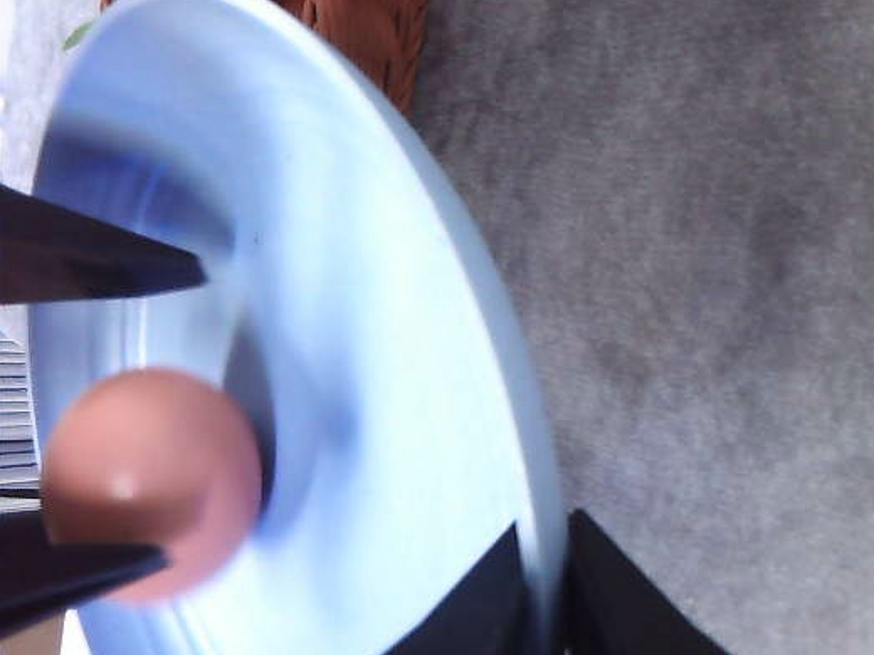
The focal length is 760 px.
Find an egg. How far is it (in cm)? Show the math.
Position in the image: (153, 457)
Opposite edges: (72, 406), (232, 553)
Size in pixels = sqrt((232 - 72)^2 + (553 - 406)^2) = 217 px
Actual size: about 5.0 cm
Distance = focal length * actual size / size in pixels = 760 * 5.0 / 217 = 17.5 cm
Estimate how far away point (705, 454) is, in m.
0.217
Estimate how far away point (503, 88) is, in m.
0.272
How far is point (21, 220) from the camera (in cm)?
16.8
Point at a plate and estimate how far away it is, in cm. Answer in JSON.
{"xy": [212, 130], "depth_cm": 17.1}
